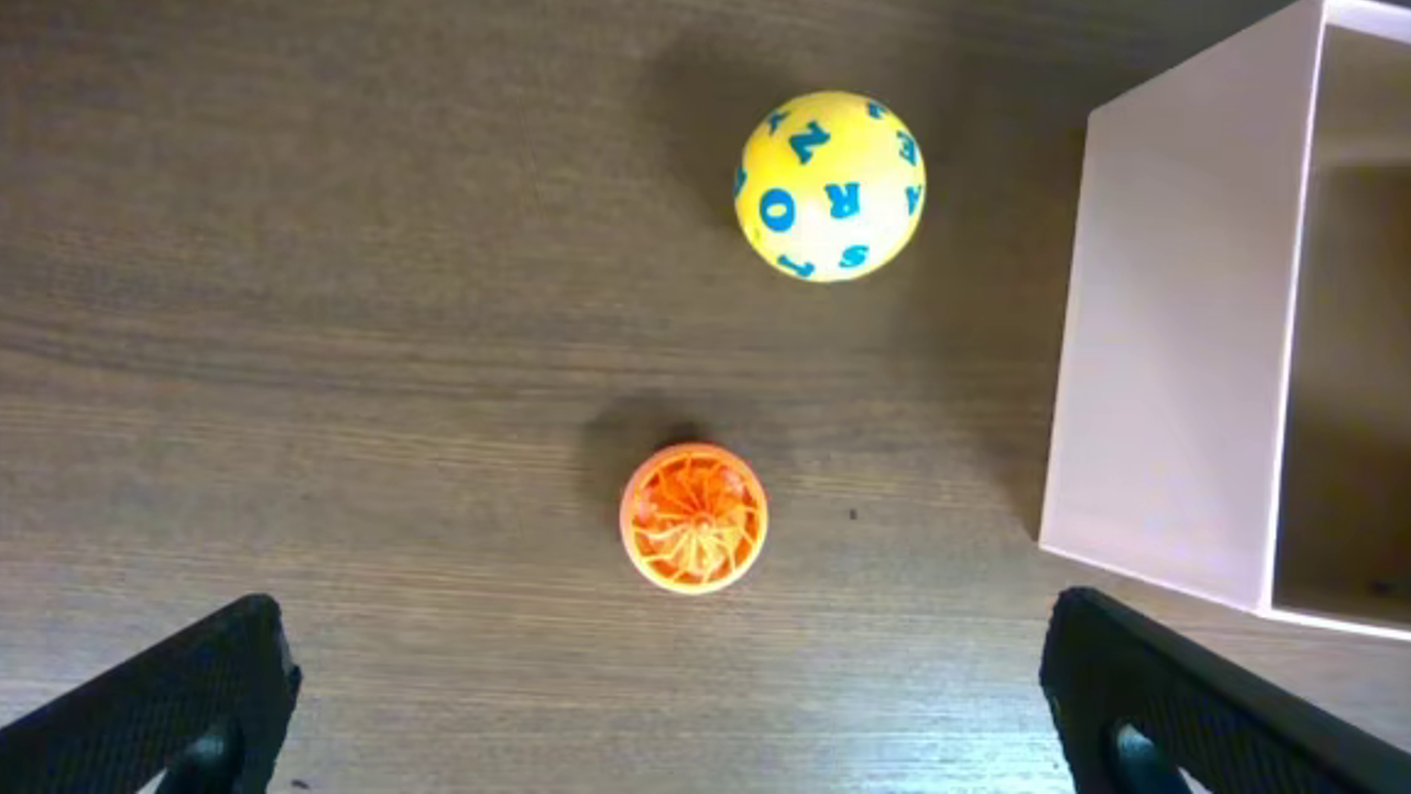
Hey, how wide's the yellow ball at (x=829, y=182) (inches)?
Around 2.4 in, I'd say.
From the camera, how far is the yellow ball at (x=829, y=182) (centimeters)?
The yellow ball at (x=829, y=182) sits about 25.3 cm away.
